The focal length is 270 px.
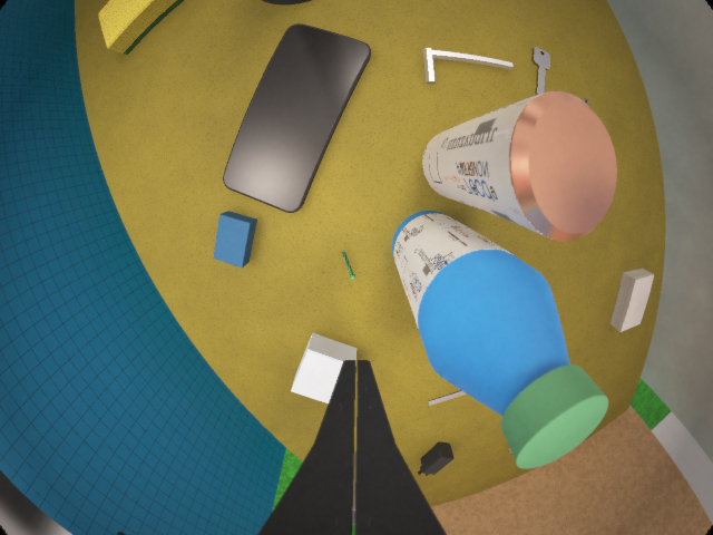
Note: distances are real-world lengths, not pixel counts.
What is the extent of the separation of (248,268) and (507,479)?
1.963ft

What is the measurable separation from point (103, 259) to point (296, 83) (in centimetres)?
56.7

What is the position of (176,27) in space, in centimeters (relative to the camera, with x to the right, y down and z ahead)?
(-16.5, -22.1, 14.1)

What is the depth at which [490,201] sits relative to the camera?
0.318 ft

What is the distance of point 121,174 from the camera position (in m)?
0.190

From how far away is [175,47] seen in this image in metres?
0.150

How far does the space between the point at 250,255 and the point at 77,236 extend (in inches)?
19.79

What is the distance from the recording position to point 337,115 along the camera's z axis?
17.2cm

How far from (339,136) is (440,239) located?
0.112 m

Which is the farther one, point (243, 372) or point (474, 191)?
point (243, 372)

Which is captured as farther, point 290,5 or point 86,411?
point 86,411

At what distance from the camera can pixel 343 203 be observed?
0.664 feet

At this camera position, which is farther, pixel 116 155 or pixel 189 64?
pixel 116 155

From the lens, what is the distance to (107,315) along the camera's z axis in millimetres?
380

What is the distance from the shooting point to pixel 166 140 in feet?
0.596

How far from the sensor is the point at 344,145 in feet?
0.614

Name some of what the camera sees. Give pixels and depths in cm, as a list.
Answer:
- hex key (457, 57): 15.4 cm
- phone (294, 115): 17.2 cm
- bottle (496, 336): 7.3 cm
- can (529, 165): 6.5 cm
- block (321, 367): 22.2 cm
- bolt (348, 264): 21.6 cm

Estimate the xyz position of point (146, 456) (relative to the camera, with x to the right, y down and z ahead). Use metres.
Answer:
(-0.397, 0.357, 0.319)
